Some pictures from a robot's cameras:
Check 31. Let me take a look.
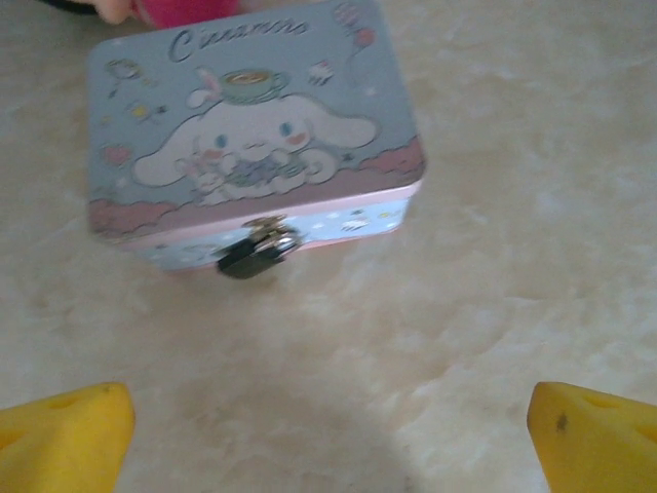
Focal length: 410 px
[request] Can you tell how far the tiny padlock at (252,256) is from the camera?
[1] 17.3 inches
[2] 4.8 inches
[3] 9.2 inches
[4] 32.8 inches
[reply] [3]
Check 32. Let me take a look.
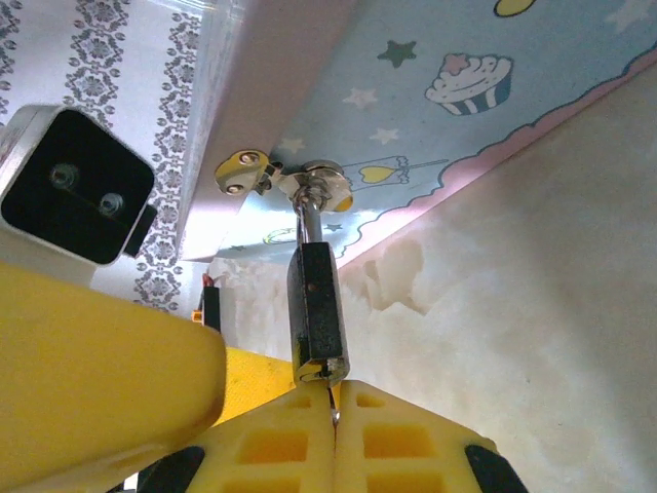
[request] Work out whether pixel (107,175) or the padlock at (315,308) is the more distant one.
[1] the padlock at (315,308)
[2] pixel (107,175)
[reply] [2]
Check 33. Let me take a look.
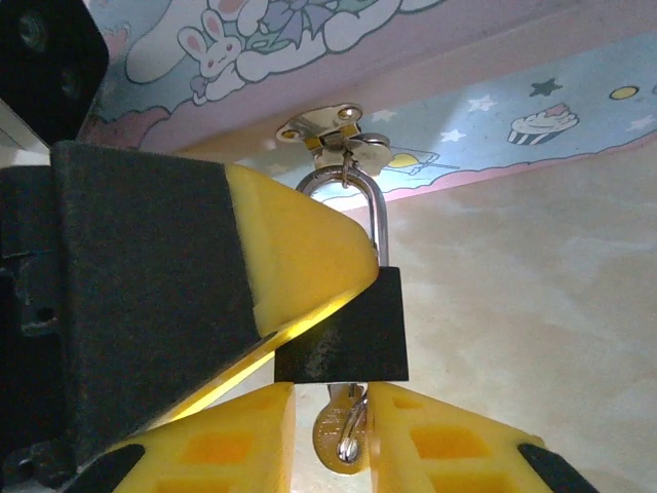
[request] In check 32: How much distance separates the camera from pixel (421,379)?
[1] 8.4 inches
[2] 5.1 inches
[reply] [2]
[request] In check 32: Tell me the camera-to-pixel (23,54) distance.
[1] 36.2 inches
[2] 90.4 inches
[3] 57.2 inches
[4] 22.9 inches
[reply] [4]
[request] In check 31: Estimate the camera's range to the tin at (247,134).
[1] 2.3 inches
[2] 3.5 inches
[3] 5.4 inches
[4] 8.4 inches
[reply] [4]
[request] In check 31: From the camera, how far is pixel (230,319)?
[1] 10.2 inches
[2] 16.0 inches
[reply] [1]
